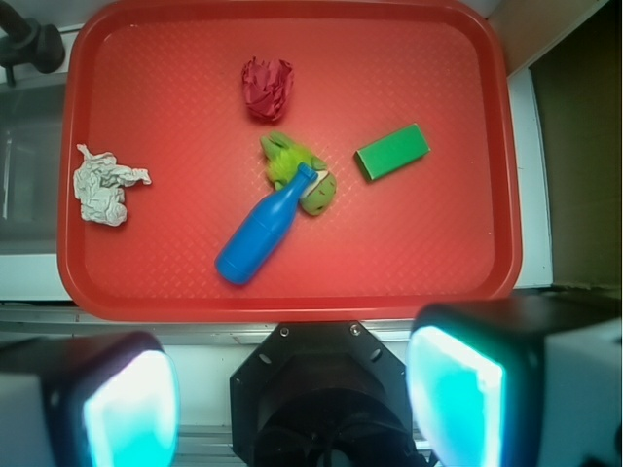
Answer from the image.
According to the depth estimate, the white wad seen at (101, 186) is 0.265 m from the camera.
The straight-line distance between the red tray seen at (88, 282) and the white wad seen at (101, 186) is 0.084 m.
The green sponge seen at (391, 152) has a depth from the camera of 0.274 m.
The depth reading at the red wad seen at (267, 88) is 0.253 m.
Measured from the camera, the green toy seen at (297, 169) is 0.246 m away.
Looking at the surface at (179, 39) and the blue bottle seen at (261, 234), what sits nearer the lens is the blue bottle seen at (261, 234).
